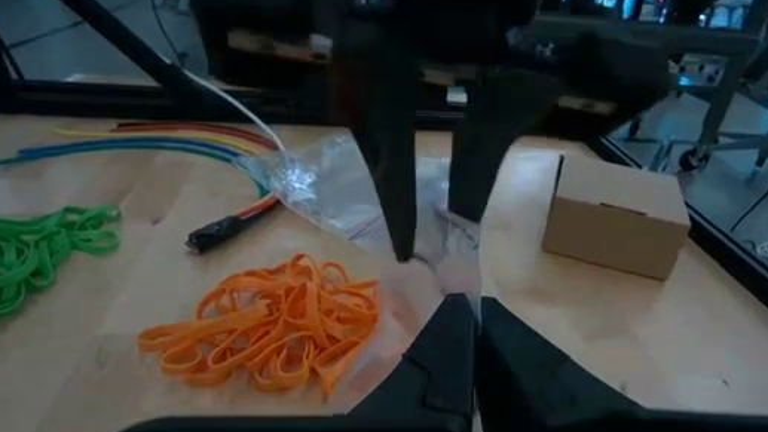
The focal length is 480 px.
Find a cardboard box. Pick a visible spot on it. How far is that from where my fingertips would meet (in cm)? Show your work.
Where the fingertips would meet: at (466, 318), depth ≈ 10.9 cm
Cardboard box: at (618, 220), depth ≈ 37.5 cm
Ahead = object depth - fingertip depth = 37.5 - 10.9 = 26.6 cm
Right of the fingertips ≈ 14.5 cm
Down from the fingertips ≈ -3.1 cm
Distance = √(ahead² + right² + down²) = √(26.6² + 14.5² + (-3.1)²) = 30.5 cm
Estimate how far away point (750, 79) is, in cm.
251.0
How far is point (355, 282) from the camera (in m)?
0.323
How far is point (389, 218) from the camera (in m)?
0.181
